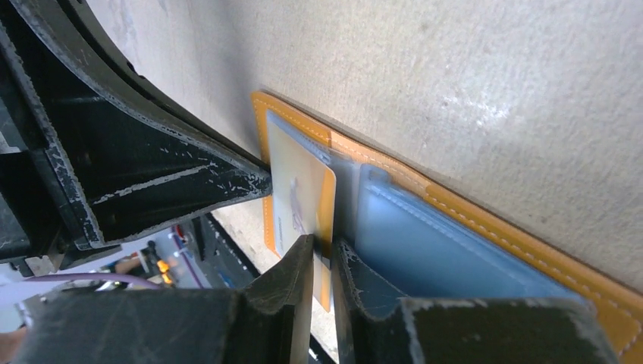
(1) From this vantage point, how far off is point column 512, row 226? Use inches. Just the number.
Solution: 3.3
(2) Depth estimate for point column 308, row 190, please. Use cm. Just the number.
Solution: 13.9
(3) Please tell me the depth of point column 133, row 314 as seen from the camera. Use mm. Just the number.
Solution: 32
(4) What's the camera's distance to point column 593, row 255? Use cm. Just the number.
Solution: 7.3
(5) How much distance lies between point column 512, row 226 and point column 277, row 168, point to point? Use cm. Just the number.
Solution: 10.6
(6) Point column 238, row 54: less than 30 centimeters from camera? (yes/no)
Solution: Yes
